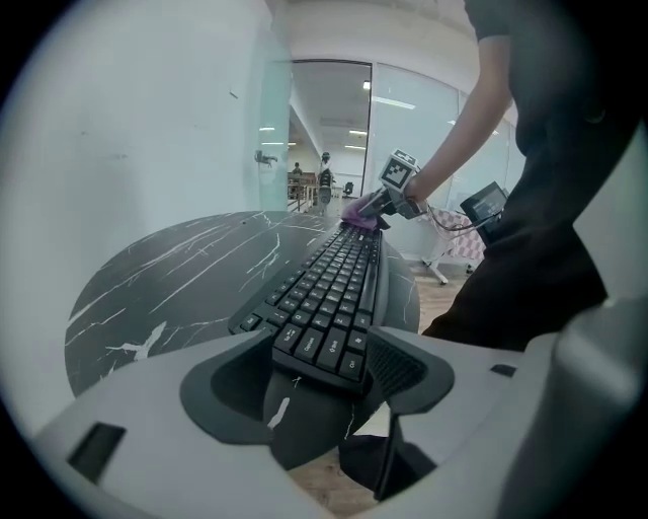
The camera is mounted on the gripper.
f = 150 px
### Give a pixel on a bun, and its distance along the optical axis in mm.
bun not found

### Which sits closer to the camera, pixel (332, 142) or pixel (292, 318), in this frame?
pixel (292, 318)

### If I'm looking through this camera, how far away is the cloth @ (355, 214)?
roughly 428 millimetres

